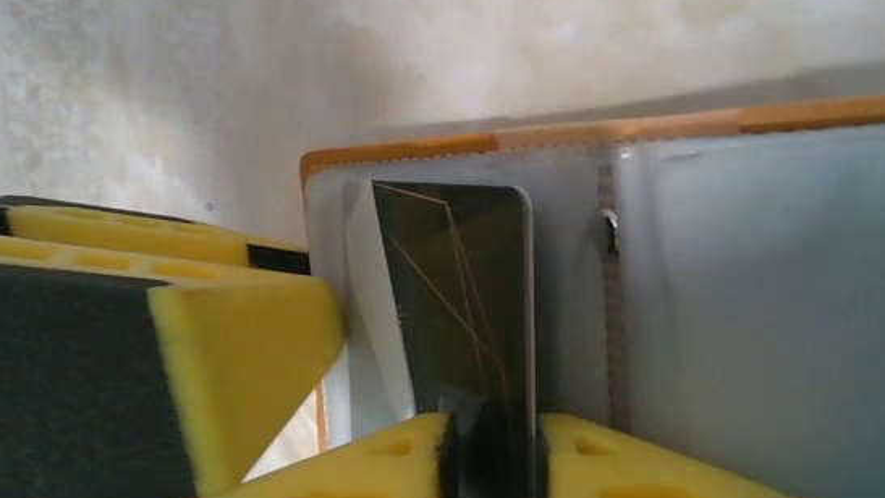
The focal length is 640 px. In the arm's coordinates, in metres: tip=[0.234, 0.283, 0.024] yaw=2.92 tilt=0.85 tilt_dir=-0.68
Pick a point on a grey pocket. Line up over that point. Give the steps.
Grey pocket: pixel (783, 329)
Going straight down, the gripper lands at: (503, 442)
Gap right in the image ≈ 0.036 m
Gap up in the image ≈ 0.023 m
Image right, in the arm's axes = (cos(yaw), sin(yaw)) = (cos(2.92), sin(2.92)) = (-0.976, 0.220)
Image up, in the arm's axes = (-sin(yaw), cos(yaw)) = (-0.220, -0.976)
Move = gap right × image right + gap up × image up = 0.036 × (-0.976, 0.220) + 0.023 × (-0.220, -0.976) = (-0.040, -0.015) m
Target = tip + move = (0.234, 0.283) + (-0.040, -0.015) = (0.194, 0.268) m
Distance to move = √((-0.040)² + (-0.015)²) = 0.043 m
Lined up before moving (within 0.02 m)? 0.043 ≥ 0.02, so no
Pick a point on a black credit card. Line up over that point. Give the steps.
Black credit card: pixel (460, 280)
Going straight down, the gripper lands at: (503, 442)
Gap right in the image ≈ -0.010 m
Gap up in the image ≈ 0.023 m
Image right, in the arm's axes = (cos(yaw), sin(yaw)) = (cos(2.92), sin(2.92)) = (-0.976, 0.220)
Image up, in the arm's axes = (-sin(yaw), cos(yaw)) = (-0.220, -0.976)
Move = gap right × image right + gap up × image up = -0.010 × (-0.976, 0.220) + 0.023 × (-0.220, -0.976) = (0.005, -0.025) m
Target = tip + move = (0.234, 0.283) + (0.005, -0.025) = (0.239, 0.258) m
Distance to move = √(0.005² + (-0.025)²) = 0.025 m
Lined up before moving (within 0.02 m)? 0.025 ≥ 0.02, so no
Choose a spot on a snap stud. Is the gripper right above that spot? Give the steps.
Snap stud: pixel (609, 232)
Going straight down, the gripper lands at: (503, 442)
Gap right in the image ≈ 0.013 m
Gap up in the image ≈ 0.033 m
Image right, in the arm's axes = (cos(yaw), sin(yaw)) = (cos(2.92), sin(2.92)) = (-0.976, 0.220)
Image up, in the arm's axes = (-sin(yaw), cos(yaw)) = (-0.220, -0.976)
Move = gap right × image right + gap up × image up = 0.013 × (-0.976, 0.220) + 0.033 × (-0.220, -0.976) = (-0.020, -0.029) m
Target = tip + move = (0.234, 0.283) + (-0.020, -0.029) = (0.214, 0.254) m
Distance to move = √((-0.020)² + (-0.029)²) = 0.035 m
Lined up (within 0.02 m)? 0.035 ≥ 0.02, so no
